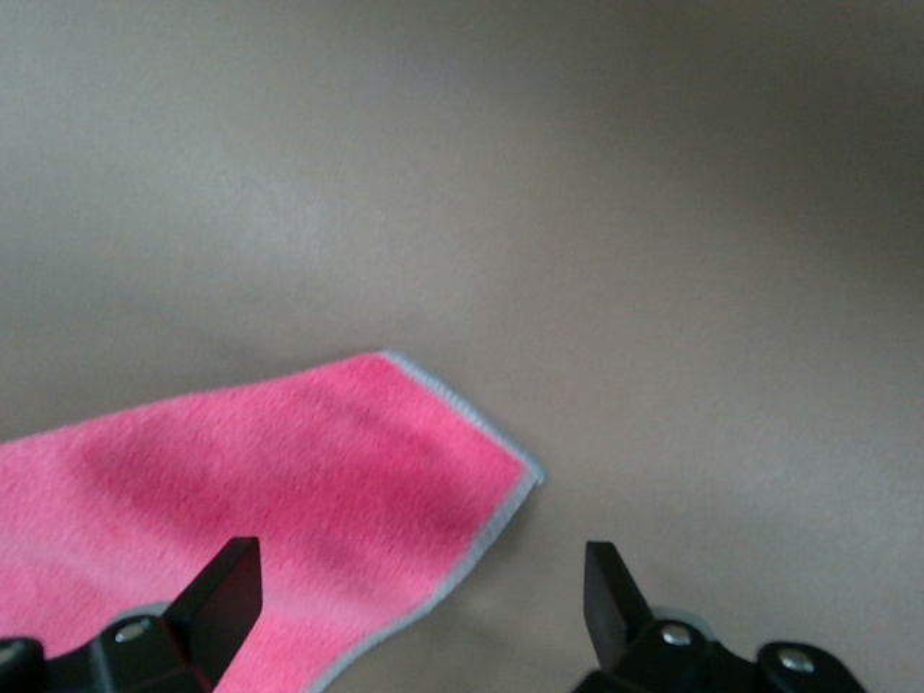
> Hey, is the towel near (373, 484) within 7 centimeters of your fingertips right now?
yes
